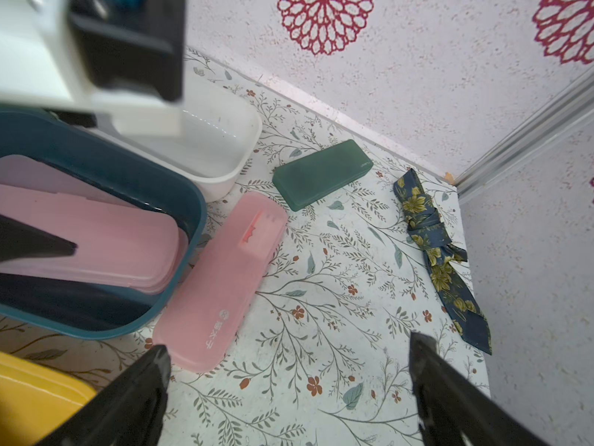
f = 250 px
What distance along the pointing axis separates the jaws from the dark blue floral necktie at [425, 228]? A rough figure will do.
In the gripper's forward direction, the gap from the tips to the dark blue floral necktie at [425, 228] measures 0.31 metres.
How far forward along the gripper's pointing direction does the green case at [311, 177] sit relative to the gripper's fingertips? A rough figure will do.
The gripper's remaining advance to be level with the green case at [311, 177] is 0.33 metres.
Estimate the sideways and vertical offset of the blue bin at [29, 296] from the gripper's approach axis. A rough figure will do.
In gripper coordinates, pointing the fingers straight at the blue bin at [29, 296] calls for a shift of 0.25 metres left and 0.08 metres down.
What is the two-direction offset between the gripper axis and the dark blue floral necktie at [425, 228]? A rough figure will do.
In the tool frame, pointing the fingers straight at the dark blue floral necktie at [425, 228] calls for a shift of 0.22 metres right and 0.11 metres down.
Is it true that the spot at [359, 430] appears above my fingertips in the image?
No.
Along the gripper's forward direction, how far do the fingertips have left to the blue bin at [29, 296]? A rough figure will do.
Moving straight along its axis, the tool tip reaches the level of the blue bin at [29, 296] after 0.12 metres.
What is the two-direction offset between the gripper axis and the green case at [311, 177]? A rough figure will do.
The alignment correction needed for the green case at [311, 177] in the tool frame is 0.03 metres right and 0.04 metres down.
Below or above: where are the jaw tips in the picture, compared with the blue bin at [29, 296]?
The jaw tips appear below the blue bin at [29, 296] in the picture.
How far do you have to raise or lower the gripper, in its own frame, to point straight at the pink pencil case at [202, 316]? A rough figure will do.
In the tool frame, the vertical correction needed to align with the pink pencil case at [202, 316] is 0.12 metres down.
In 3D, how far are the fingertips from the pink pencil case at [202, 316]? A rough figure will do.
The separation between the fingertips and the pink pencil case at [202, 316] measures 0.20 metres.
